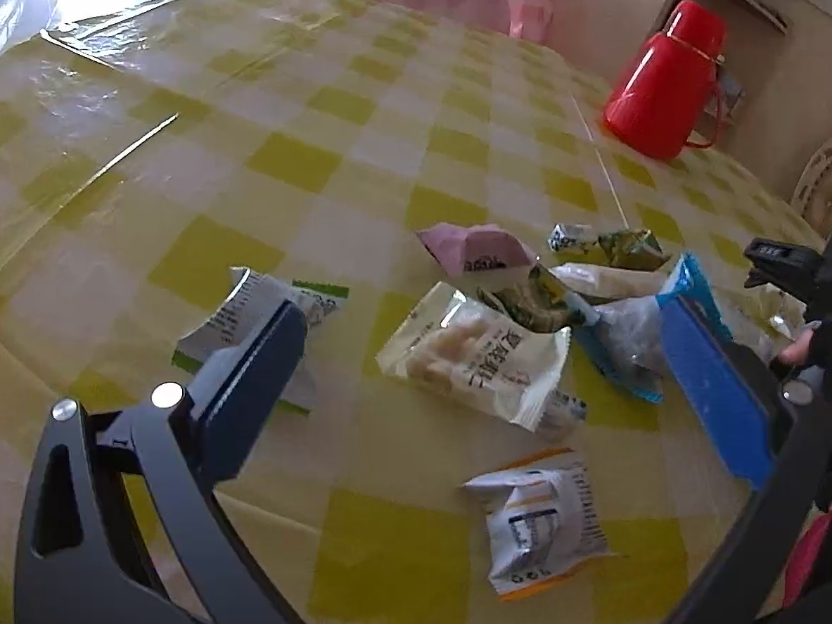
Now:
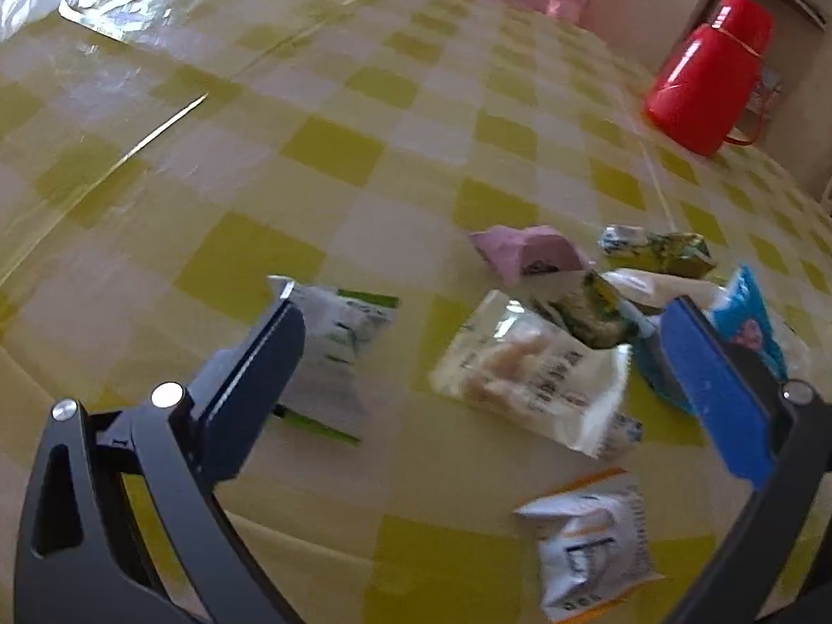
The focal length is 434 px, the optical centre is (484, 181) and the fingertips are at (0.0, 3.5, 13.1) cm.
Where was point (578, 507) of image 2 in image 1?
[520, 479]
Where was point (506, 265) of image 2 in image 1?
[448, 258]
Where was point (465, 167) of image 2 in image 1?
[418, 176]
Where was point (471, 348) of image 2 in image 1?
[417, 333]
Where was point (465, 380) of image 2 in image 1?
[410, 361]
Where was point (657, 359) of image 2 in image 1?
[608, 347]
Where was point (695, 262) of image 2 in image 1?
[645, 256]
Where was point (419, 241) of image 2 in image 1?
[371, 241]
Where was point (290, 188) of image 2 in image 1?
[254, 196]
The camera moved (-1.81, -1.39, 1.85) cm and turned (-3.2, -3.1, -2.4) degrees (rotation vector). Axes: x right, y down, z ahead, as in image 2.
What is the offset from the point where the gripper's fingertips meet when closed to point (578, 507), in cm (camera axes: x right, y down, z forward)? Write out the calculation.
Same point in image 1: (520, 479)
Lens distortion: too large to triangulate
Depth ~ 12.7 cm
Right of the camera ~ 3.6 cm
Down from the camera ~ 12.3 cm
Offset = (right, down, depth) - fingertips = (3.6, 12.3, 12.7) - (0.0, 3.5, 13.1) = (3.6, 8.8, -0.4) cm
Would closing now pinch that exact spot? no
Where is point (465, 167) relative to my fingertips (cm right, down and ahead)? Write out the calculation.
Same point in image 1: (418, 176)
Lens distortion: small
With the camera's turn undone = (418, 176) rotated by (3.2, 3.1, 2.4) degrees = (442, 150)
Shift in x = 442 - 465 = -23 px
Pixels from centre = 442 - 484 = -42 px
Depth = (focal length * move right - pixels from centre * move ahead) / shift = (434 * (-1.81) - (-42) * 1.85) / (-23) = (-785.54 - (-77.7)) / (-23) = -707.84 / (-23) = 30.8 cm
Right of the camera = (x - centre x) * depth / focal length = (465 - 484) * 30.8 / 434 = -1.3 cm
Down from the camera = (y - centre y) * depth / focal length = (167 - 181) * 30.8 / 434 = -1.0 cm
Offset = (right, down, depth) - fingertips = (-1.3, -1.0, 30.8) - (0.0, 3.5, 13.1) = (-1.3, -4.5, 17.7) cm
Would closing now pinch that exact spot? no
